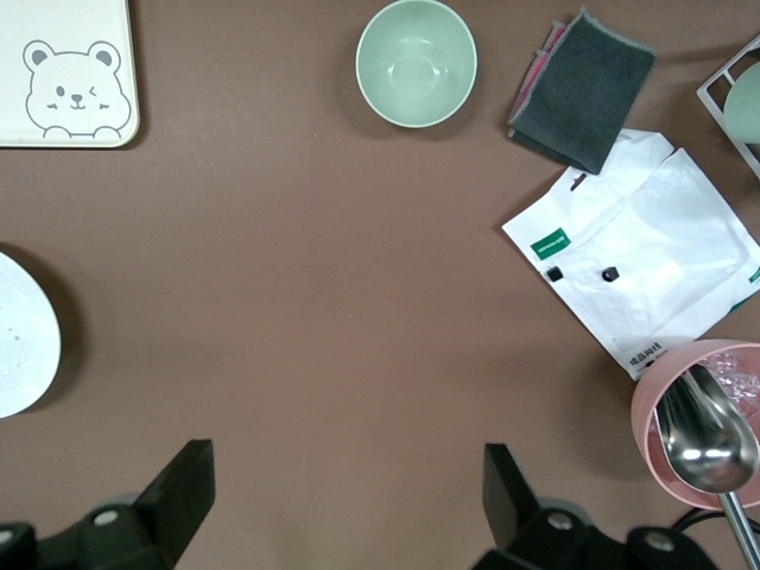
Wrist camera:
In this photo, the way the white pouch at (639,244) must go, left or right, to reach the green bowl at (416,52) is left.
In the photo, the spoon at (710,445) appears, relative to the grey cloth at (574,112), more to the right.
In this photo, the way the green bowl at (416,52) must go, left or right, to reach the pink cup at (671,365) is right.
